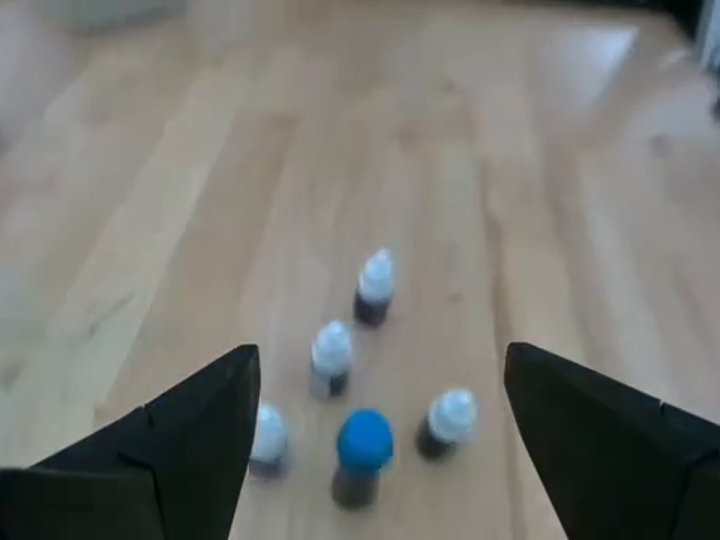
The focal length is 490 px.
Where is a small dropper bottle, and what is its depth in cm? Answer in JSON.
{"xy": [444, 432], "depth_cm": 19.9}
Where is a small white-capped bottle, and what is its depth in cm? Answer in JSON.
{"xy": [330, 351], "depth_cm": 21.2}
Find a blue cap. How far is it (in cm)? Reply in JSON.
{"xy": [365, 441], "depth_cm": 16.3}
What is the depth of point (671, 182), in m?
0.363
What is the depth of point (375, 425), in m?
0.166
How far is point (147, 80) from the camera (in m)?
0.403
